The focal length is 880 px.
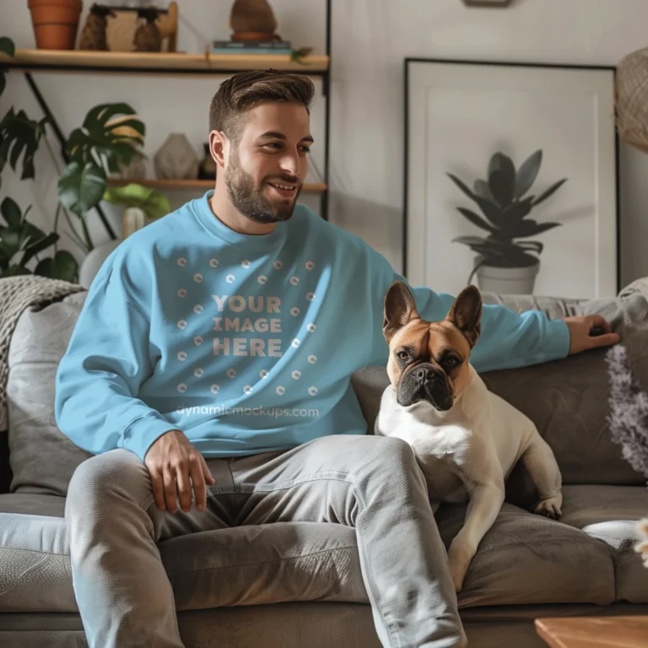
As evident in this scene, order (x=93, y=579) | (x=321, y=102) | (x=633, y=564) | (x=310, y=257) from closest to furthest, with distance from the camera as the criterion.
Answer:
1. (x=93, y=579)
2. (x=633, y=564)
3. (x=310, y=257)
4. (x=321, y=102)

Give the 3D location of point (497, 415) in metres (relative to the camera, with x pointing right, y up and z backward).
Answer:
(0.39, -0.21, -1.98)

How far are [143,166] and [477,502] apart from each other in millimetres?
2388

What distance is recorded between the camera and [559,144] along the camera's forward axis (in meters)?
3.81

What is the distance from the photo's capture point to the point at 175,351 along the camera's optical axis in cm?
188

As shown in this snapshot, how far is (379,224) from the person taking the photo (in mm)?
3807

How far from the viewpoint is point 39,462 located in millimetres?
2078

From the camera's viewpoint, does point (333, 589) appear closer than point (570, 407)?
Yes

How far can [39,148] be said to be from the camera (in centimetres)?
370

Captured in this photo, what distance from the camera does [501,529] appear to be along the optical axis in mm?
1703

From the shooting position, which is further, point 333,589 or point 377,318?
point 377,318

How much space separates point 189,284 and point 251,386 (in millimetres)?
267

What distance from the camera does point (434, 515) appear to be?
1.88 meters

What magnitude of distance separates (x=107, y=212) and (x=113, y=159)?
408 mm

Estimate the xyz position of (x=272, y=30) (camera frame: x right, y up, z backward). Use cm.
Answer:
(-21, 119, -357)

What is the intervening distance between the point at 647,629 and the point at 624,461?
1.07 m

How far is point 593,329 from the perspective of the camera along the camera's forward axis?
2.30m

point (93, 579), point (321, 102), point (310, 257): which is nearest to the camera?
point (93, 579)

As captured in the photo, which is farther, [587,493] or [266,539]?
[587,493]

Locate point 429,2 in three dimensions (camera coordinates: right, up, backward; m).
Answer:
(0.45, 1.38, -3.79)

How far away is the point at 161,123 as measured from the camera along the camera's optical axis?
12.2 feet

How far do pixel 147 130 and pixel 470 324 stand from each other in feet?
7.49

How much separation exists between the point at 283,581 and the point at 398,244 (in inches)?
95.8
